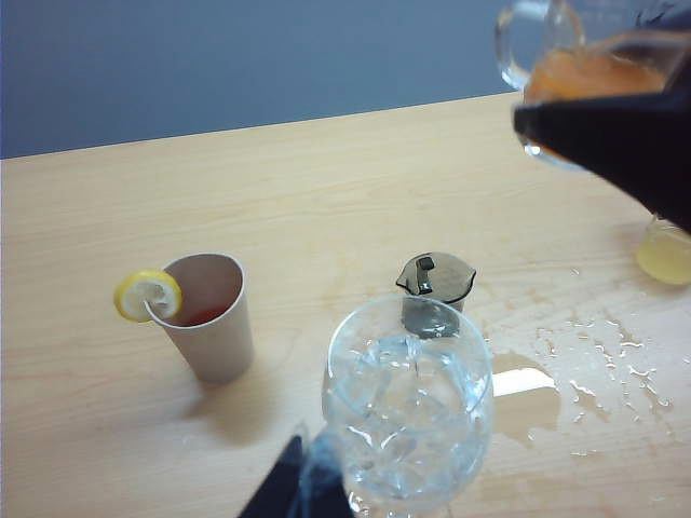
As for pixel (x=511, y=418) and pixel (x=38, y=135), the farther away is pixel (x=38, y=135).
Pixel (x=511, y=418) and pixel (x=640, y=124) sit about 28.3 centimeters from each other.
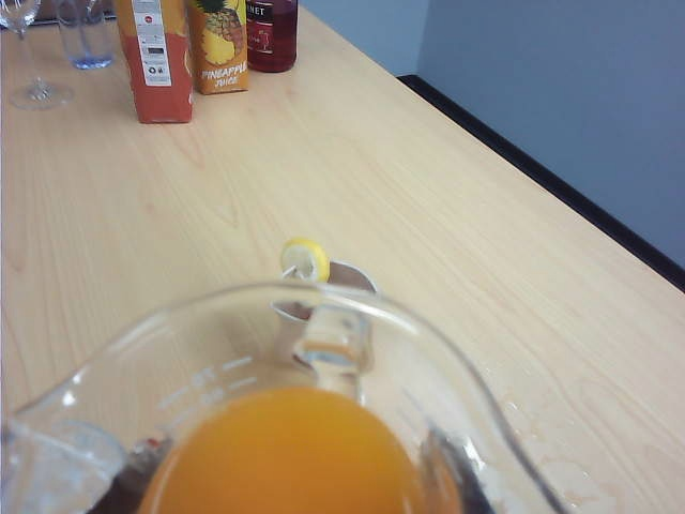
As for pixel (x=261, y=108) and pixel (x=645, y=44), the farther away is pixel (x=645, y=44).
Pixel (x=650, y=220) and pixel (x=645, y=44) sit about 57.2 centimeters from each other.
